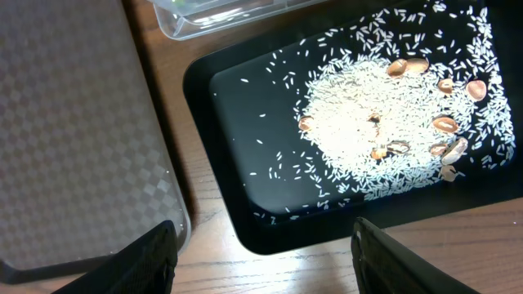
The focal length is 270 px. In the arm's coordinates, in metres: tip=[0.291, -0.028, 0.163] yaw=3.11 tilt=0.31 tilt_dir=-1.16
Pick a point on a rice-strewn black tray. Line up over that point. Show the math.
Rice-strewn black tray: at (230, 101)
Where the gripper would land: (284, 156)
Error right in the image ≈ -0.054 m
Error up in the image ≈ 0.053 m
Image right, in the arm's axes = (cos(yaw), sin(yaw)) = (cos(3.11), sin(3.11)) = (-1.000, 0.032)
Image up, in the arm's axes = (-sin(yaw), cos(yaw)) = (-0.032, -1.000)
Move = error right × image right + error up × image up = -0.054 × (-1.000, 0.032) + 0.053 × (-0.032, -1.000) = (0.052, -0.055) m
Goal = tip + move = (0.291, -0.028) + (0.052, -0.055) = (0.343, -0.083) m
Distance to move = √(0.052² + (-0.055)²) = 0.076 m
Lined up before moving (within 0.02 m)? 0.076 ≥ 0.02, so no
